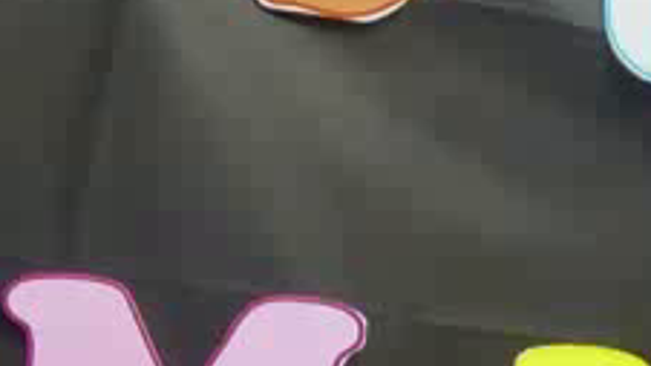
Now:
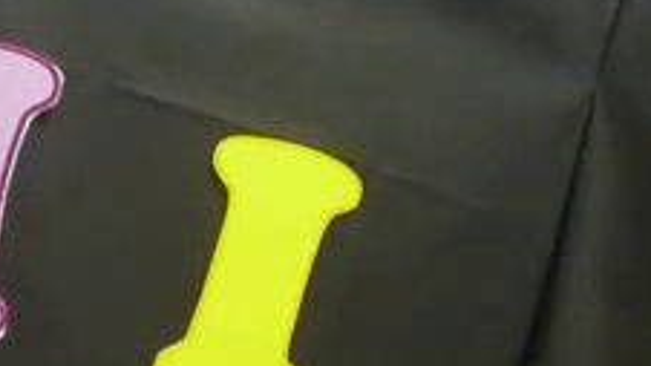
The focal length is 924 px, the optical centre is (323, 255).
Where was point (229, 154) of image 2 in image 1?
[528, 365]
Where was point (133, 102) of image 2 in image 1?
[434, 332]
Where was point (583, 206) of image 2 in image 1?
out of view
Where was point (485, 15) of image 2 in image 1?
out of view
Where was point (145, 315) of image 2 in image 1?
out of view
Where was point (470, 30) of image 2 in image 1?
out of view
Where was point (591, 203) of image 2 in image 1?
out of view
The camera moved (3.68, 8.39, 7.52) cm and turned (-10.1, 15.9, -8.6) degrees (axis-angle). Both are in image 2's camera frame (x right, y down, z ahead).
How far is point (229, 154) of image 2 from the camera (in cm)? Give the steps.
Match in image 1: (528, 365)
Lens distortion: too large to triangulate
Estimated depth ≈ 94.4 cm
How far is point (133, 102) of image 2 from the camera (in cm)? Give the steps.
Match in image 1: (434, 332)
Lens distortion: too large to triangulate
Estimated depth ≈ 90.3 cm
